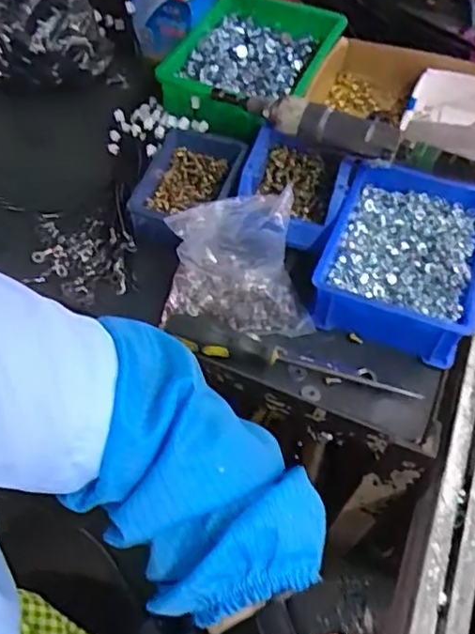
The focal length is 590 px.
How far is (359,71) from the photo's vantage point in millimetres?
826

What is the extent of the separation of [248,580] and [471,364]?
38.1 centimetres

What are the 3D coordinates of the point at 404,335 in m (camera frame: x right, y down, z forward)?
(0.155, 0.018, 0.562)

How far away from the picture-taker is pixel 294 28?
2.724 feet

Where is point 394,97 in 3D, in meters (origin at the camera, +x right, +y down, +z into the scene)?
(0.222, -0.312, 0.857)

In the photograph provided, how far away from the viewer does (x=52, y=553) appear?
58.9 cm

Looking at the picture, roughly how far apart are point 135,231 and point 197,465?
375mm

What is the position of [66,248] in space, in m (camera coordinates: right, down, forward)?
(-0.183, -0.073, 0.622)

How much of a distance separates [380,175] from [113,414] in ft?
1.452

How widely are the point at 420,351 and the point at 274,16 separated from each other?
1.770ft

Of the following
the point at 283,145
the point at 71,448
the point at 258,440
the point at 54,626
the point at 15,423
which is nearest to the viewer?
the point at 15,423

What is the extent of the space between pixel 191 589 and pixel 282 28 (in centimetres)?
77.3

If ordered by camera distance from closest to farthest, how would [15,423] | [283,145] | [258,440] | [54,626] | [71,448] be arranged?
[15,423]
[71,448]
[258,440]
[54,626]
[283,145]

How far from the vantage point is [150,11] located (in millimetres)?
783

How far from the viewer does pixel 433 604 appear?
18.14 inches

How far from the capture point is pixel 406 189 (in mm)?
642

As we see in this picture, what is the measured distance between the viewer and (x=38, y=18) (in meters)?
0.709

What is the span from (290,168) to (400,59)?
25.9 centimetres

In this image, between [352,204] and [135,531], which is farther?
[352,204]

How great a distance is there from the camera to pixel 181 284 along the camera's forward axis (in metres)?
0.586

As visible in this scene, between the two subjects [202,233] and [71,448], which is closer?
[71,448]

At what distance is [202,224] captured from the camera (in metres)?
0.581

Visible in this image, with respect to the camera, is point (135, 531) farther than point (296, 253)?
No
